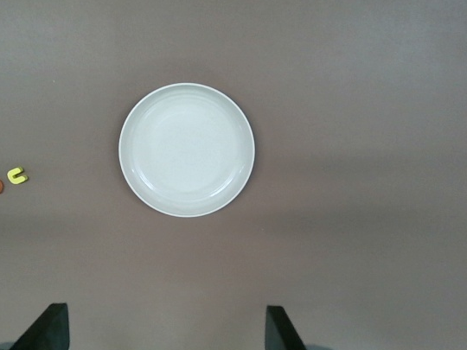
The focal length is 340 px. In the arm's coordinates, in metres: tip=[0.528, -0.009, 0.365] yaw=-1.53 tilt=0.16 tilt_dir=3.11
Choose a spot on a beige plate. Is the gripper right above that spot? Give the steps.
Beige plate: pixel (188, 149)
Going straight down, the gripper lands at: (185, 165)
Offset right in the picture ≈ 0.005 m
Offset up in the picture ≈ 0.024 m
Picture right, in the arm's axes = (cos(yaw), sin(yaw)) = (cos(-1.53), sin(-1.53)) = (0.041, -0.999)
Picture up, in the arm's axes = (-sin(yaw), cos(yaw)) = (0.999, 0.041)
Move = offset right × picture right + offset up × picture up = 0.005 × (0.041, -0.999) + 0.024 × (0.999, 0.041) = (0.024, -0.004) m
Target = tip + move = (0.528, -0.009) + (0.024, -0.004) = (0.552, -0.013) m
Distance to move = √(0.024² + (-0.004)²) = 0.024 m
Lined up (within 0.02 m)? 0.024 ≥ 0.02, so no
